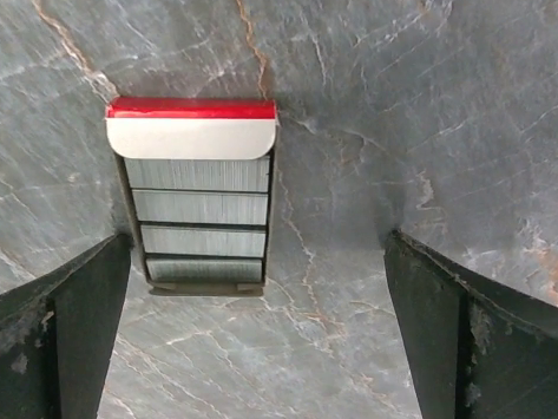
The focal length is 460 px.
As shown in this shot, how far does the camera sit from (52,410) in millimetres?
94

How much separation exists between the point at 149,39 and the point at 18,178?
62 mm

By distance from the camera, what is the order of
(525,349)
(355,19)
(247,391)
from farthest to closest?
(247,391) → (355,19) → (525,349)

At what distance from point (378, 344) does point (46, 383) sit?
14.7 cm

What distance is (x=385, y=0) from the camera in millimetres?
93

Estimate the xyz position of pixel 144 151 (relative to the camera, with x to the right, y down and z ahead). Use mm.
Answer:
(-31, -13, 105)

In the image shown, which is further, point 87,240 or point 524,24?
point 87,240

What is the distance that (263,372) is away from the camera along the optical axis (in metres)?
0.226

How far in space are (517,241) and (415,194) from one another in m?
0.045

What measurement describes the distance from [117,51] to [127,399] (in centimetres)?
20.7

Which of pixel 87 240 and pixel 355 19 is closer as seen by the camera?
pixel 355 19

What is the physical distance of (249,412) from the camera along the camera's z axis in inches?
10.47

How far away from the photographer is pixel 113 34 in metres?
0.097

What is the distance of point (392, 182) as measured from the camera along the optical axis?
0.133 meters

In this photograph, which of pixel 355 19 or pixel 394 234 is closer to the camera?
pixel 355 19

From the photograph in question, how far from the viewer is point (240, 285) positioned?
0.502 feet

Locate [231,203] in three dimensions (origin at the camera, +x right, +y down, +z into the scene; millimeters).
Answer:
(-13, -2, 126)

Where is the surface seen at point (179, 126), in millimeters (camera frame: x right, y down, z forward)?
(-22, -18, 102)

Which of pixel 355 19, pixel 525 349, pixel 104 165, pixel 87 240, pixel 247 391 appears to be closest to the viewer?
pixel 525 349

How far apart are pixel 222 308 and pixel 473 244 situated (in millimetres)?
94

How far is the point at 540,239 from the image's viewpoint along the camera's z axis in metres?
0.153

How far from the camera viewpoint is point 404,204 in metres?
0.140
